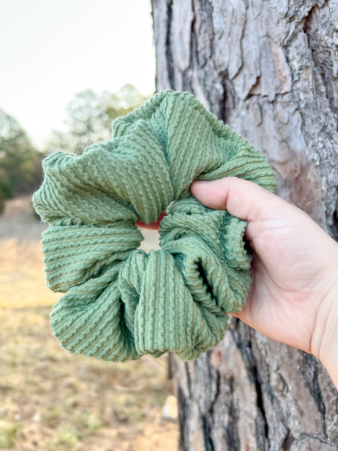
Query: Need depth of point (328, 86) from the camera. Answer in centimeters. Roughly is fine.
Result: 27 centimeters
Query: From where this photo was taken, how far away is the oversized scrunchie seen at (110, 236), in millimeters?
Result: 215 millimeters
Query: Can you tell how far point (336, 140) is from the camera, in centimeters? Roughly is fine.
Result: 26 centimeters
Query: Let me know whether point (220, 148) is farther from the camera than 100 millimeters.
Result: yes
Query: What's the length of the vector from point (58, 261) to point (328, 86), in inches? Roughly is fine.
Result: 9 inches
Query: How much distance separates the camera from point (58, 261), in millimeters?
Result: 213 millimeters
